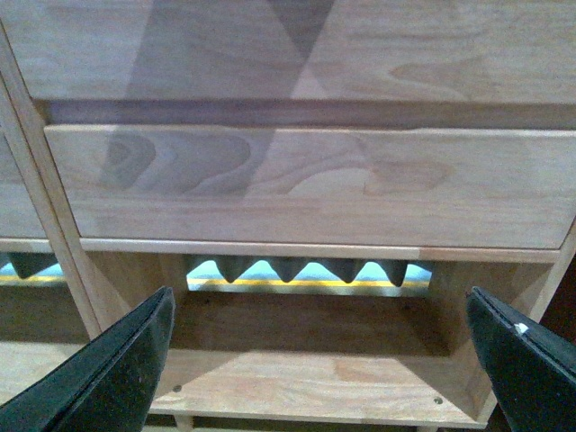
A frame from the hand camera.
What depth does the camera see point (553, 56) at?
Point (553, 56) sits about 29.6 cm away.

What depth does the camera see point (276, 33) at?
Point (276, 33) sits about 29.6 cm away.

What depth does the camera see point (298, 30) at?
Point (298, 30) sits about 29.4 cm away.

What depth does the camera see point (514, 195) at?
Point (514, 195) sits about 37.0 cm away.

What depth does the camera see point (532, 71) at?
Point (532, 71) sits about 30.4 cm away.

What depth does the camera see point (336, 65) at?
Point (336, 65) sits about 30.9 cm away.

